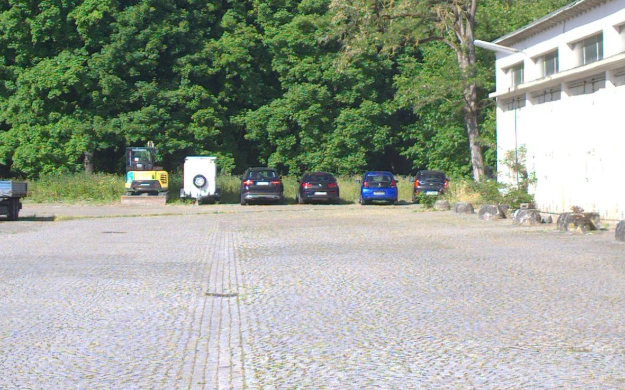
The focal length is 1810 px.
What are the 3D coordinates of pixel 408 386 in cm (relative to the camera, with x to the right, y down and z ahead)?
(68, 135, 1290)

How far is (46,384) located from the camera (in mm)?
13349

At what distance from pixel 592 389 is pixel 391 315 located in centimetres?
744

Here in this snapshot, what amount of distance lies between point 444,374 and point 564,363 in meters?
1.05

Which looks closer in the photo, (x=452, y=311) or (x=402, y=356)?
(x=402, y=356)

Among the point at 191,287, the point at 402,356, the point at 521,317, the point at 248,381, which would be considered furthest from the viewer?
the point at 191,287

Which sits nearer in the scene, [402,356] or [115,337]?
[402,356]

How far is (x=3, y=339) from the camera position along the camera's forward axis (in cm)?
1734

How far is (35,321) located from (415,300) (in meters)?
4.69

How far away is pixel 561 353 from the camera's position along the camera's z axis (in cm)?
1485

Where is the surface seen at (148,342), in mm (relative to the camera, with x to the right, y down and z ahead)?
(-1562, 1392, 17222)

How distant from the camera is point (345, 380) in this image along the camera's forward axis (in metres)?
13.4

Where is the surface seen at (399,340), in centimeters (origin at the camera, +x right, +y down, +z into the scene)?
(79, 132, 1662)

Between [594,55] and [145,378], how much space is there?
37884 millimetres

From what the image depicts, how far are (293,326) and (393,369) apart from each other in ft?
15.9

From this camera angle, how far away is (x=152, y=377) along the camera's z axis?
1406cm

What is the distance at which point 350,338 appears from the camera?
17083 mm

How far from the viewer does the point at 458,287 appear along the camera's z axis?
23257 millimetres

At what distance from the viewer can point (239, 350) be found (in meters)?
16.7

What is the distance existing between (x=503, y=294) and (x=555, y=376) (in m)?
8.81

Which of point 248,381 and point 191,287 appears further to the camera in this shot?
point 191,287

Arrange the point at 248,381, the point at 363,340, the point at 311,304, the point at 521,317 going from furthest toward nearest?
the point at 311,304 > the point at 521,317 > the point at 363,340 > the point at 248,381

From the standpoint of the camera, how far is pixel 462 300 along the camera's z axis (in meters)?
21.3
